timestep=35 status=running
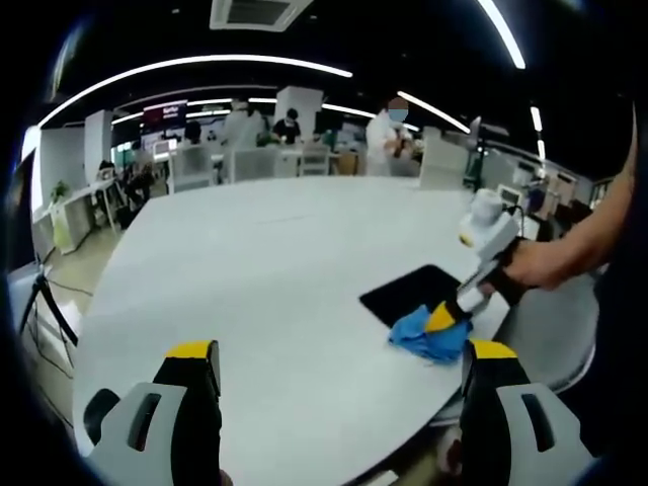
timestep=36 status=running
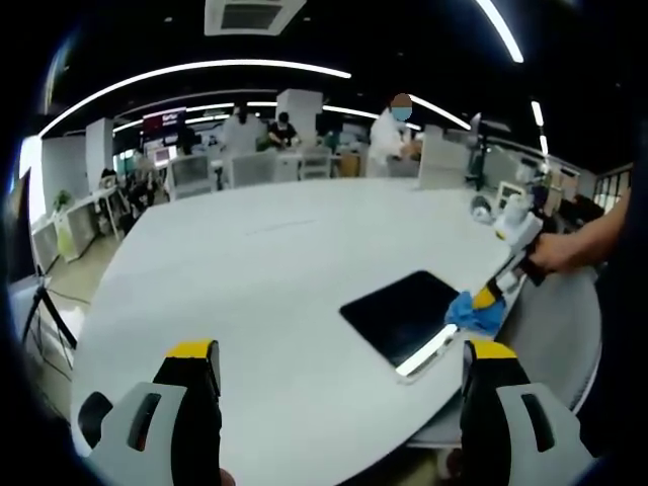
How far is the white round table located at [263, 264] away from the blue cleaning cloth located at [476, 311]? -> about 42.3 cm
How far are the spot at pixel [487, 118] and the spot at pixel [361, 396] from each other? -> about 676.2 cm
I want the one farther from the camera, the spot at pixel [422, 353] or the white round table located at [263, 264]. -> the white round table located at [263, 264]
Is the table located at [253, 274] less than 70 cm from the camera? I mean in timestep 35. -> yes
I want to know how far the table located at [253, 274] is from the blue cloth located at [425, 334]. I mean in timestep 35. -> about 31.1 cm
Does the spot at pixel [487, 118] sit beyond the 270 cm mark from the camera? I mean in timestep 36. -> yes
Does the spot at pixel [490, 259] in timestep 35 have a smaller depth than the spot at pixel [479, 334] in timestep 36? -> yes
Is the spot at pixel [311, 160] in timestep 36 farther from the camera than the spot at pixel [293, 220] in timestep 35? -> yes
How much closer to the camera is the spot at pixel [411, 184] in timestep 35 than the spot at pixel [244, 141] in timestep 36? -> 60.3 cm
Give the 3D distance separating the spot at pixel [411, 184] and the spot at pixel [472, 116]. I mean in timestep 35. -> about 590.1 cm
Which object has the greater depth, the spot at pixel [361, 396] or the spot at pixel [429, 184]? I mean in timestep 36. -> the spot at pixel [429, 184]
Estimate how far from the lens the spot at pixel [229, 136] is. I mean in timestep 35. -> about 199.7 cm
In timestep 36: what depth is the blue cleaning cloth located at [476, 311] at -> about 28.8 cm
